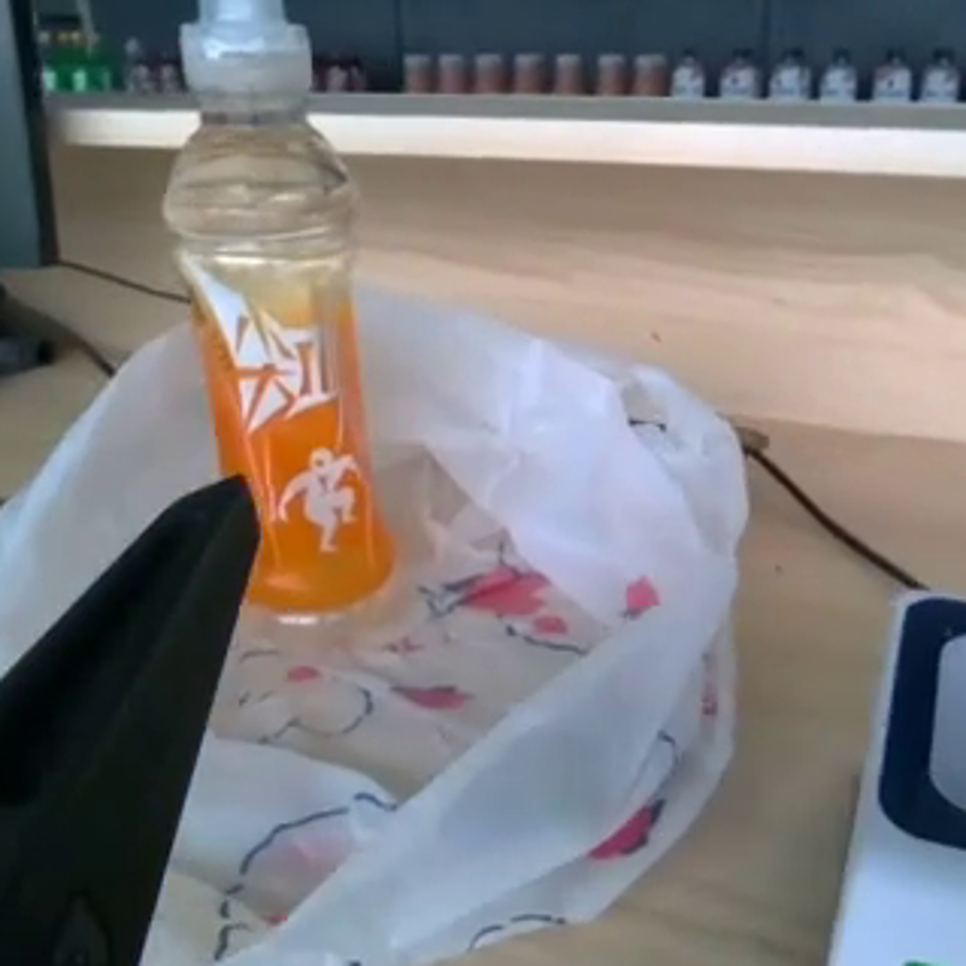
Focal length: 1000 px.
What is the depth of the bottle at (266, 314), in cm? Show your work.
Physical size ≈ 5.5 cm
Opposite edges: (194, 322), (354, 305)
Size in the image = √((354 − 194)² + (322 − 305)²) = 161 px
Depth = focal length × physical size ÷ size in the image = 1000 × 5.5 ÷ 161 = 34.2 cm
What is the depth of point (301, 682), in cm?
38.4
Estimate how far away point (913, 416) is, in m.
0.576
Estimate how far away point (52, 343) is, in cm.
71.5
